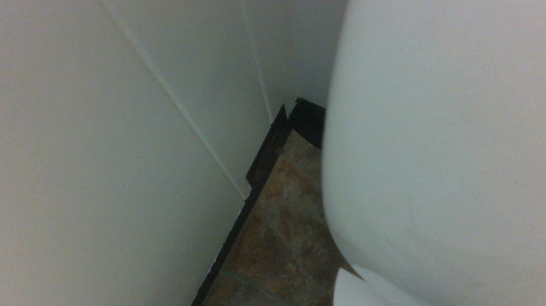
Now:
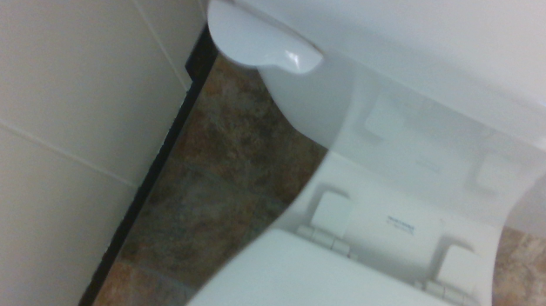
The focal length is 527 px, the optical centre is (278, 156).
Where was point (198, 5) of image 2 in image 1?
[266, 113]
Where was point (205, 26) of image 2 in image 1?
[271, 131]
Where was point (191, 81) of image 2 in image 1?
[250, 188]
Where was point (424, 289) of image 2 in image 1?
out of view
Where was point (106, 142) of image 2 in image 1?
[151, 288]
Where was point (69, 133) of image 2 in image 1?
[106, 300]
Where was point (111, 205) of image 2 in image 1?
out of view
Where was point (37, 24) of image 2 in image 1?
[71, 202]
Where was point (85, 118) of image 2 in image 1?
[128, 276]
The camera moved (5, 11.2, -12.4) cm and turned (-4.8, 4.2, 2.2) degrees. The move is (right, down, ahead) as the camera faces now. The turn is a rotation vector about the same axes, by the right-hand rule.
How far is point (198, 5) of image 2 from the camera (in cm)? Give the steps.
Match in image 1: (266, 113)
Lens distortion: small
Without the rotation = (266, 113) rotated by (4.8, -4.2, -2.2) degrees = (224, 69)
Shift in y = 69 − 5 = 64 px
Pixels from centre = 69 − 156 = -87 px
Depth = (focal length × move down − pixels from centre × move ahead) / shift = (527 × 11.2 − (-87) × (-12.4)) / 64 = (5902.4 − 1078.8) / 64 = 4823.6 / 64 = 75.4 cm
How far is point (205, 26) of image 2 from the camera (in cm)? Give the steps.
Match in image 1: (271, 131)
Lens distortion: small
Without the rotation = (271, 131) rotated by (4.8, -4.2, -2.2) degrees = (230, 87)
Shift in y = 87 − 26 = 61 px
Pixels from centre = 87 − 156 = -69 px
Depth = (focal length × move down − pixels from centre × move ahead) / shift = (527 × 11.2 − (-69) × (-12.4)) / 61 = (5902.4 − 855.6) / 61 = 5046.8 / 61 = 82.7 cm
